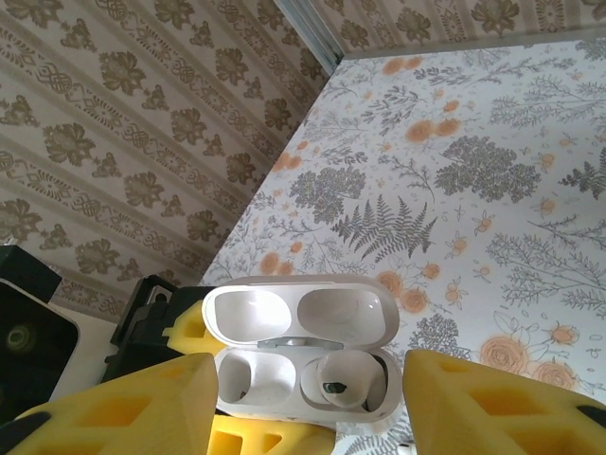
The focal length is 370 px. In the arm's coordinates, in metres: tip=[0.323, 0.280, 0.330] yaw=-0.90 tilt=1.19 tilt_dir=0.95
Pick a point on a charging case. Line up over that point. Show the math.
Charging case: at (301, 324)
Spot straight below the gripper: (328, 376)
Offset right in the image ≈ -0.007 m
Offset up in the image ≈ 0.016 m
Image right, in the arm's axes = (cos(yaw), sin(yaw)) = (cos(-0.90), sin(-0.90)) = (0.622, -0.783)
Image up, in the arm's axes = (-sin(yaw), cos(yaw)) = (0.783, 0.622)
Move = offset right × image right + offset up × image up = -0.007 × (0.622, -0.783) + 0.016 × (0.783, 0.622) = (0.008, 0.015) m
Target = tip + move = (0.323, 0.280) + (0.008, 0.015) = (0.331, 0.295) m
Length of the move = √(0.008² + 0.015²) = 0.017 m
Lined up before moving (within 0.02 m)? 0.017 < 0.02, so yes
